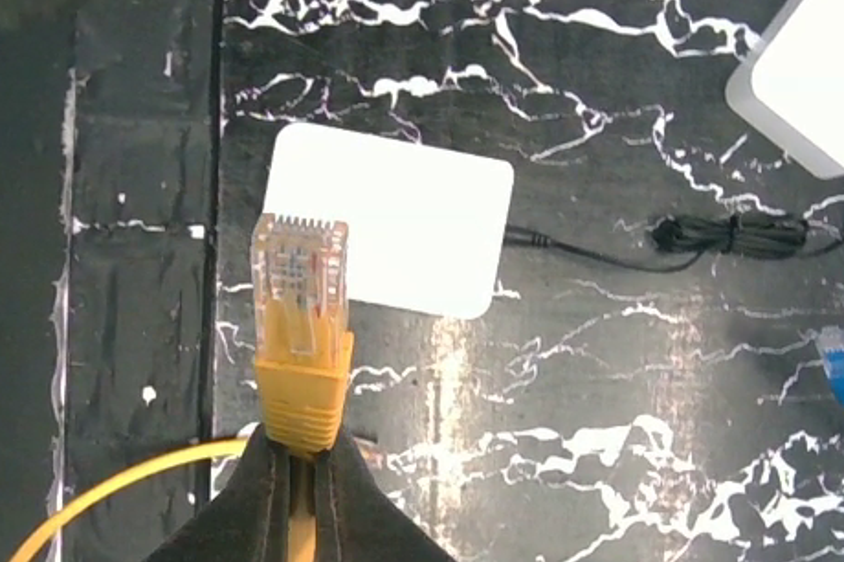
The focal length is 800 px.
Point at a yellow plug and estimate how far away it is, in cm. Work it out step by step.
Location: (299, 245)
Edges: (258, 336), (349, 332)
Size in the image = √((349 - 258)² + (336 - 332)²) = 91 px
Physical size ≈ 1.2 cm
Depth = focal length · physical size / size in the image = 800 · 1.2 / 91 = 10.5 cm
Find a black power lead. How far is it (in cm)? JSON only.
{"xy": [758, 236], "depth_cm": 36.1}
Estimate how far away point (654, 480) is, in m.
0.37
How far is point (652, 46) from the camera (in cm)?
36.5
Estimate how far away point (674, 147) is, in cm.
36.7
